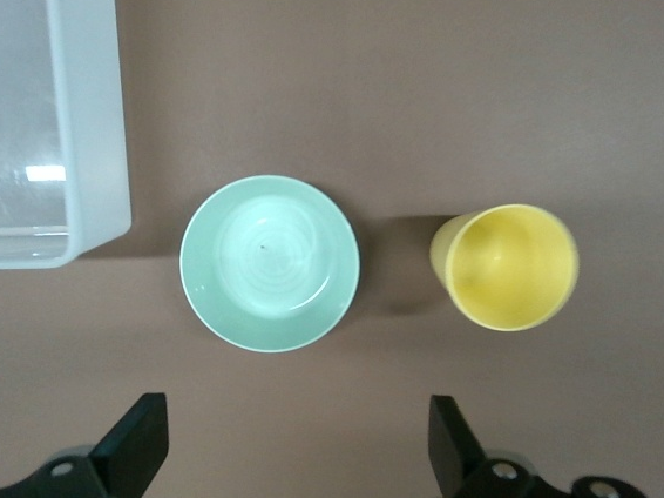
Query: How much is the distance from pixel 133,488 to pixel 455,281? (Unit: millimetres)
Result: 272 millimeters
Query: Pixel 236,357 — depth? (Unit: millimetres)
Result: 353 millimeters
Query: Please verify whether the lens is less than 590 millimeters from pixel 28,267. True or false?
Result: True
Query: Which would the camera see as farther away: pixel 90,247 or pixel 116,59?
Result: Pixel 116,59
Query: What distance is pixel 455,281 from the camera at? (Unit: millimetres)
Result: 348 millimeters
